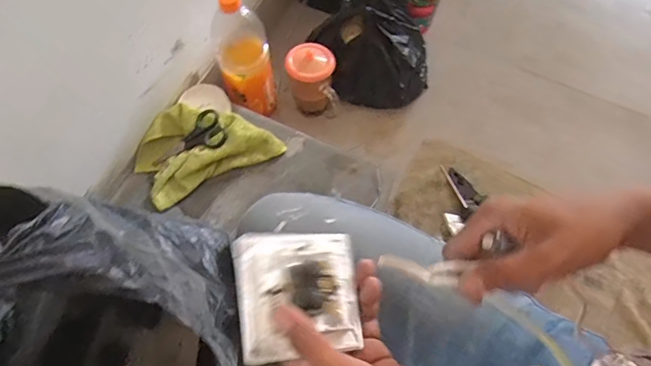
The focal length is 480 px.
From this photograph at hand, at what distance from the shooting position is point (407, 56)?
33.97 inches

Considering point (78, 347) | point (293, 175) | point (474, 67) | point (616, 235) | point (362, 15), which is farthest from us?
point (474, 67)

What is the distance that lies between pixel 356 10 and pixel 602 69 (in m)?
0.575

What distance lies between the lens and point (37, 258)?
32.8 centimetres

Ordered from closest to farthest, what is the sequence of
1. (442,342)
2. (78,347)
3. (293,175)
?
(442,342), (78,347), (293,175)

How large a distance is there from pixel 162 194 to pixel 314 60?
0.316 m

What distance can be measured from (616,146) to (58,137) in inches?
37.68

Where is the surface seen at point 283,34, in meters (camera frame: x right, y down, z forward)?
(-0.085, -0.304, 0.984)

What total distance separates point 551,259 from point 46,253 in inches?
13.54

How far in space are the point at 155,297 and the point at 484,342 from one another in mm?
282

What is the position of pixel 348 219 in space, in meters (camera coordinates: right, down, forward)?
(0.026, 0.040, 0.533)

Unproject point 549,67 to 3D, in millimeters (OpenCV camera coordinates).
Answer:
(448, -231, 959)

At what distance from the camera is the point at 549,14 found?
3.264 ft

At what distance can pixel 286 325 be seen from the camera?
0.309 metres

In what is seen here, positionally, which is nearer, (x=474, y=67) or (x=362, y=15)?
(x=362, y=15)

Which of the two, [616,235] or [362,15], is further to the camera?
[362,15]

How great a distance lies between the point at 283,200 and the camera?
1.881 feet

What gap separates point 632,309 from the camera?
28.51 inches

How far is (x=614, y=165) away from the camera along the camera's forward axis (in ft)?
2.867

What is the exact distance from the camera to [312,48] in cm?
77.9

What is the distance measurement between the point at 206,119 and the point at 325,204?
271 mm

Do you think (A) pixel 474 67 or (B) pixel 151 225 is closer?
(B) pixel 151 225

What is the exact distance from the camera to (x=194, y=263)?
0.567 m
